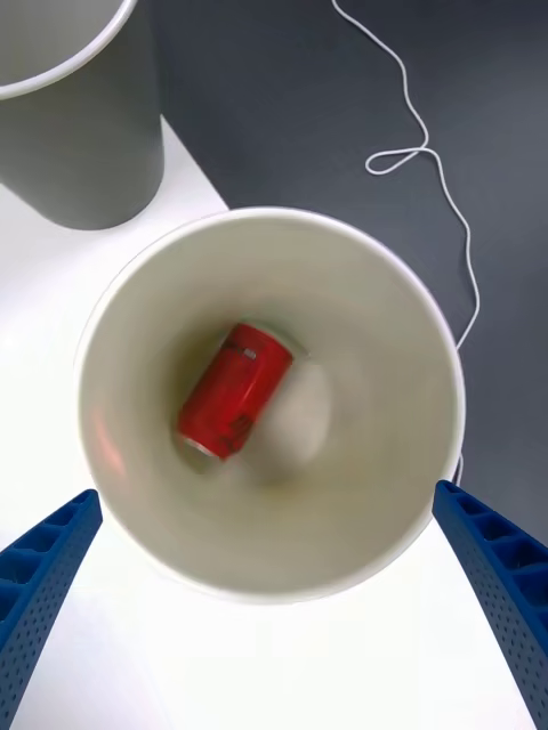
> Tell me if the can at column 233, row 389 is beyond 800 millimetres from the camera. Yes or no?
no
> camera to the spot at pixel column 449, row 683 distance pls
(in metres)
~0.465 metres
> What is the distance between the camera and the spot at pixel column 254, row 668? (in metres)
~0.438 metres
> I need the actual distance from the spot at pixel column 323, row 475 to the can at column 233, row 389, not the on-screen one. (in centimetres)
~10.6 centimetres
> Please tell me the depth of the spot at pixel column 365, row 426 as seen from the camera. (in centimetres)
~35.5 centimetres
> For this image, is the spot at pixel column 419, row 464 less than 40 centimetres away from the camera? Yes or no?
yes
